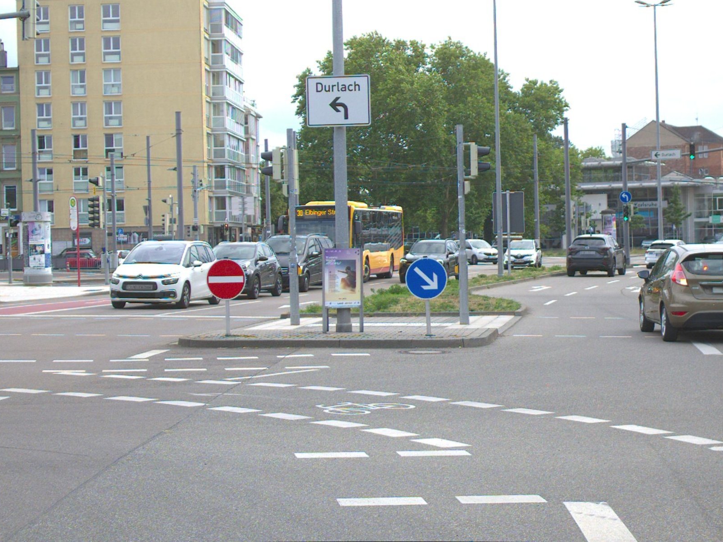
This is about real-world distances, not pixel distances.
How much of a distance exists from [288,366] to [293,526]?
1060 cm

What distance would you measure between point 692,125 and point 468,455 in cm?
6914

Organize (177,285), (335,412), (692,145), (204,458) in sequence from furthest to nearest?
(692,145), (177,285), (335,412), (204,458)

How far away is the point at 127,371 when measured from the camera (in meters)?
18.0

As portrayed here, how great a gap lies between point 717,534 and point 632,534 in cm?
46

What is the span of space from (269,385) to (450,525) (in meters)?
7.91

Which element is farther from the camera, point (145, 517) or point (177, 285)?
point (177, 285)

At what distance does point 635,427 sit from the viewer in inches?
493

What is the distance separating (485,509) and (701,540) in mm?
1376

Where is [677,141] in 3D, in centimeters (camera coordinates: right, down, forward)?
(1583, -648, 7746)

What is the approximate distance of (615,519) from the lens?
27.8ft

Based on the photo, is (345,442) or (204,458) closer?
(204,458)

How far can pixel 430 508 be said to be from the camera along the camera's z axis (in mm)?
8794

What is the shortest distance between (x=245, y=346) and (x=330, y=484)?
40.3ft

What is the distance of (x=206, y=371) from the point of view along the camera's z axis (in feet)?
59.1

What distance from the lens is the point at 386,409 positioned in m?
13.8

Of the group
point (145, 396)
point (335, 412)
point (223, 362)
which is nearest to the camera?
point (335, 412)

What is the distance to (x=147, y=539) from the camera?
7901 millimetres

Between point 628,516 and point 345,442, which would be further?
point 345,442

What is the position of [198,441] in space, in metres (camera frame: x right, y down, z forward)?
(-1.22, 1.28, 11.67)

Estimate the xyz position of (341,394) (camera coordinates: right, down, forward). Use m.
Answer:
(-0.19, 1.19, 15.03)

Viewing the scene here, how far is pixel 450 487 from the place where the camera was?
9446mm

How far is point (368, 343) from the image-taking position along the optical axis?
2164cm
